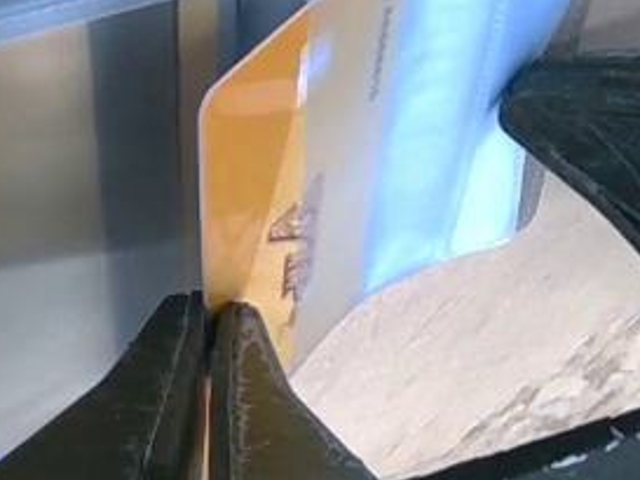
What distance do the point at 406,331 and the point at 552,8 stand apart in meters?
0.094

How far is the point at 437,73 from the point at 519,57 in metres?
0.022

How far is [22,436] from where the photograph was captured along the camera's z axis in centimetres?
19.5

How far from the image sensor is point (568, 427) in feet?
1.176

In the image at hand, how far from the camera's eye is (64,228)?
0.166 metres

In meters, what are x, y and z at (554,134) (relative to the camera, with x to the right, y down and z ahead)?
(0.044, -0.020, 0.193)

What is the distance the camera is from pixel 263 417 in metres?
0.098

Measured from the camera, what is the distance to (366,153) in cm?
17.5

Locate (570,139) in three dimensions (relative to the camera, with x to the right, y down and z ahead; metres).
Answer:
(0.047, -0.019, 0.191)

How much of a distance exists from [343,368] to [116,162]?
0.103 meters

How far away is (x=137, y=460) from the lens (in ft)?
0.286

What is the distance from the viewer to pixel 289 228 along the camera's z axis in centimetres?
15.5

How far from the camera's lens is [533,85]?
18.9 centimetres

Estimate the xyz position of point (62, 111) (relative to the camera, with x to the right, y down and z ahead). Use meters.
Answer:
(-0.039, -0.020, 0.149)

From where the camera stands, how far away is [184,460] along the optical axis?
0.356 feet
